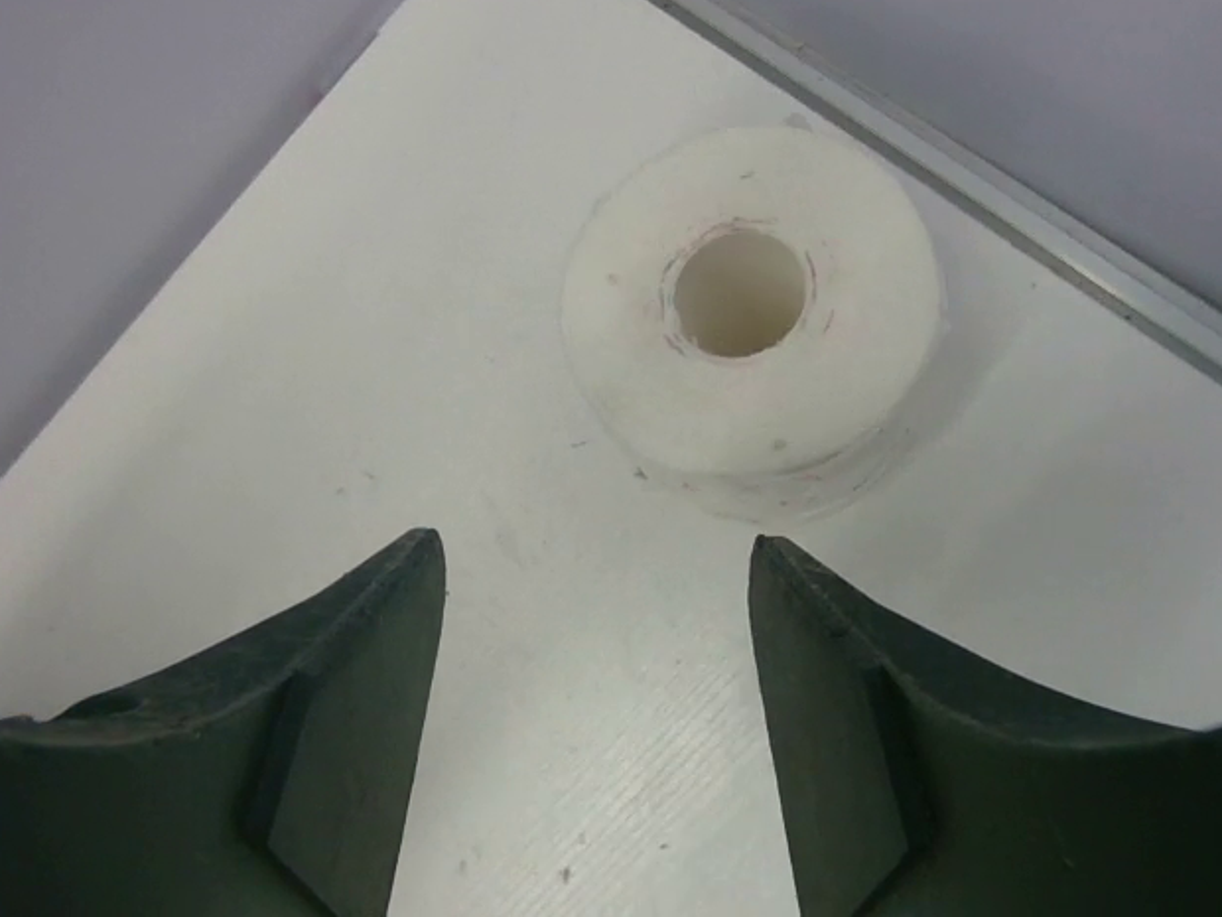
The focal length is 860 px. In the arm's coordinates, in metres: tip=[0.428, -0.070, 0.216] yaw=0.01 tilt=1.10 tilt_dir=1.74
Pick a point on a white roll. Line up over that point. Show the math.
White roll: at (753, 281)
Where the gripper would land: (754, 590)
Offset right in the image ≈ 0.017 m
Offset up in the image ≈ 0.088 m
Image right, in the arm's axes = (cos(yaw), sin(yaw)) = (cos(0.01), sin(0.01)) = (1.000, 0.010)
Image up, in the arm's axes = (-sin(yaw), cos(yaw)) = (-0.010, 1.000)
Move = offset right · image right + offset up · image up = 0.017 · (1.000, 0.010) + 0.088 · (-0.010, 1.000) = (0.016, 0.088) m
Target = tip + move = (0.428, -0.070) + (0.016, 0.088) = (0.444, 0.018) m
Length of the move = √(0.016² + 0.088²) = 0.089 m
Lined up already (within 0.02 m)? 0.089 ≥ 0.02, so no
